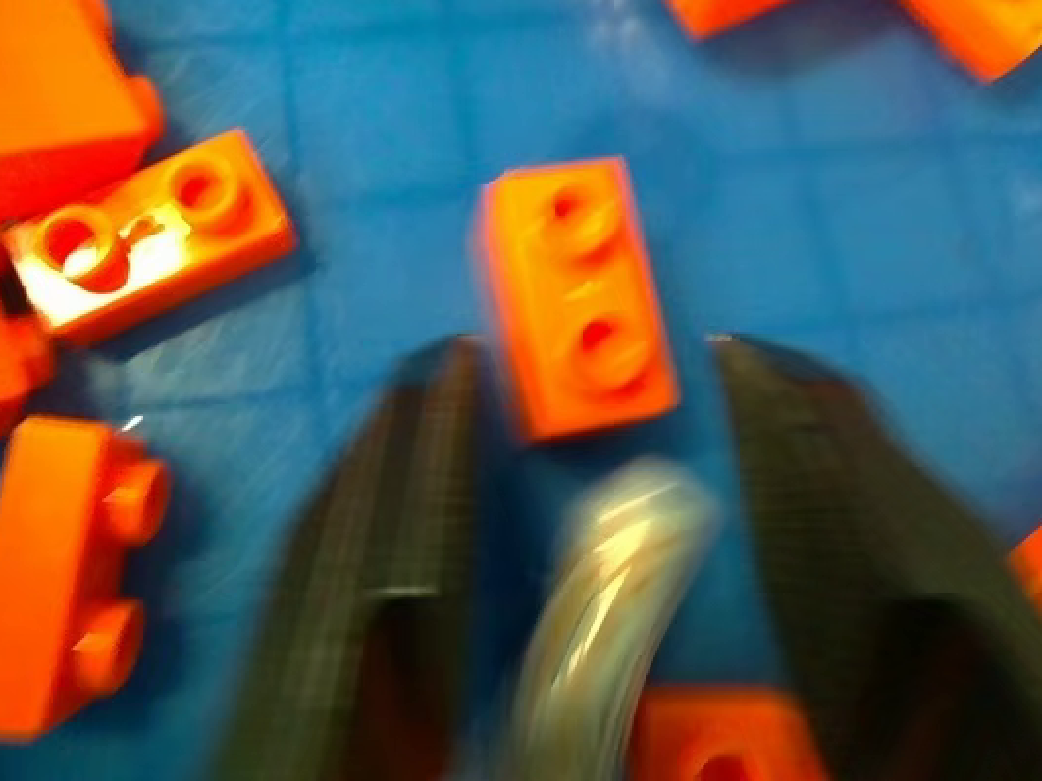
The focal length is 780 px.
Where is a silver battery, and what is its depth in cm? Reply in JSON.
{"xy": [617, 593], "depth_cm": 8.6}
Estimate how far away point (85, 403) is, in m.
0.097
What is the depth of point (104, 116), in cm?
9.3
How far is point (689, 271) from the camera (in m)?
0.111
